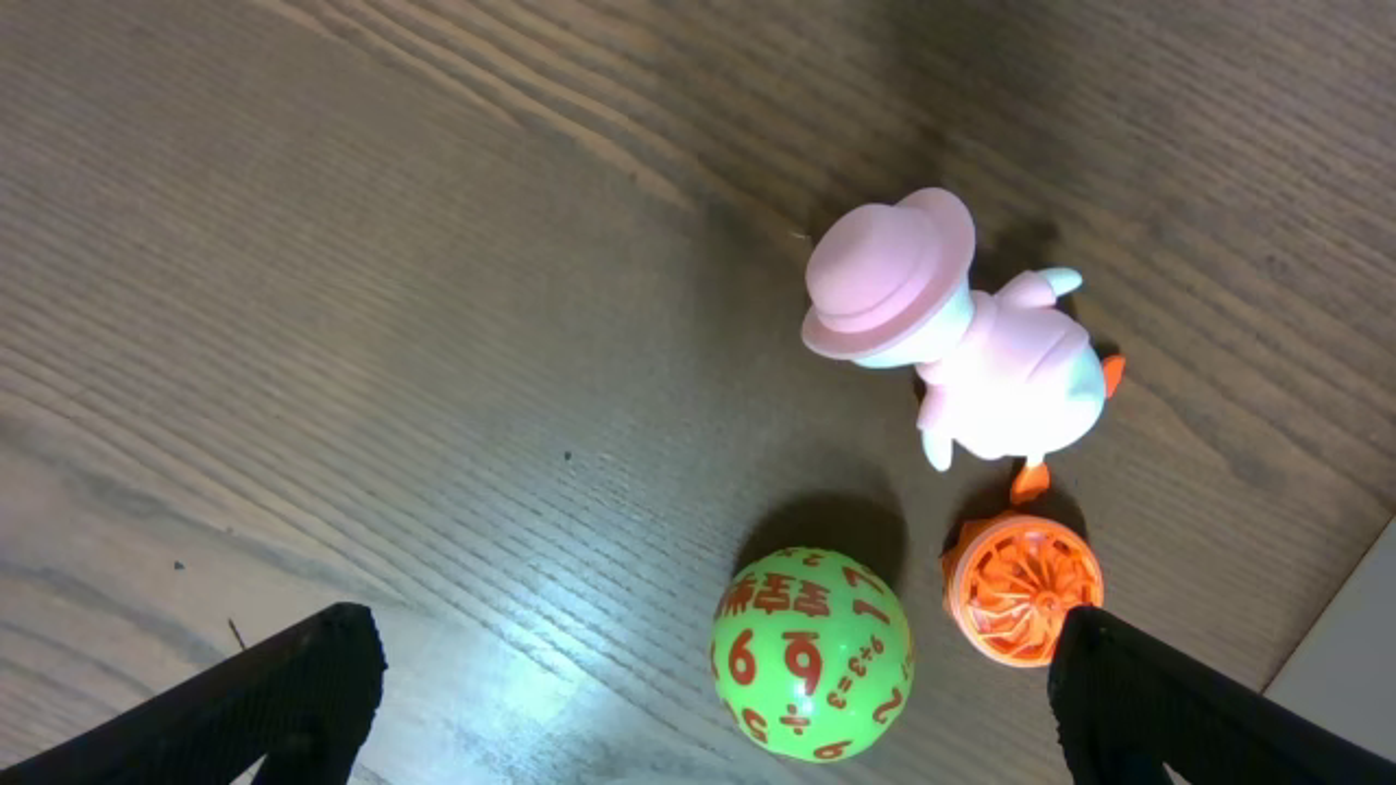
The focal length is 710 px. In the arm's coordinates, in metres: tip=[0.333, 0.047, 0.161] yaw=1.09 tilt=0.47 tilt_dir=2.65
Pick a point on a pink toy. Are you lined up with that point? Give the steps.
Pink toy: at (1019, 382)
Where the gripper would land: (695, 489)
Gap right in the image ≈ 0.101 m
Gap up in the image ≈ 0.039 m
Image right, in the arm's axes = (cos(yaw), sin(yaw)) = (cos(1.09), sin(1.09)) = (0.462, 0.887)
Image up, in the arm's axes = (-sin(yaw), cos(yaw)) = (-0.887, 0.462)
Move = gap right × image right + gap up × image up = 0.101 × (0.462, 0.887) + 0.039 × (-0.887, 0.462) = (0.012, 0.108) m
New position = tip + move = (0.333, 0.047) + (0.012, 0.108) = (0.345, 0.155) m
Distance to move = √(0.012² + 0.108²) = 0.109 m
Lined up (within 0.02 m)? 0.109 ≥ 0.02, so no
